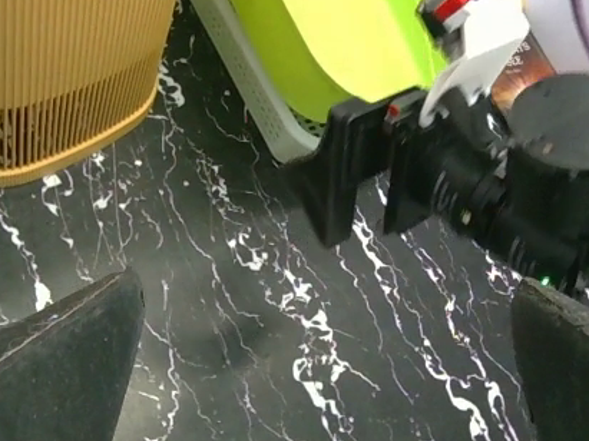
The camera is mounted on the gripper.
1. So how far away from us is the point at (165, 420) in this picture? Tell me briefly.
Looks like 51.3 cm.
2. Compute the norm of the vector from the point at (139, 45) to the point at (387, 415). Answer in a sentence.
The distance is about 40.2 cm.
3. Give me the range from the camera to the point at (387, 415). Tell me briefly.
Depth: 59.3 cm.
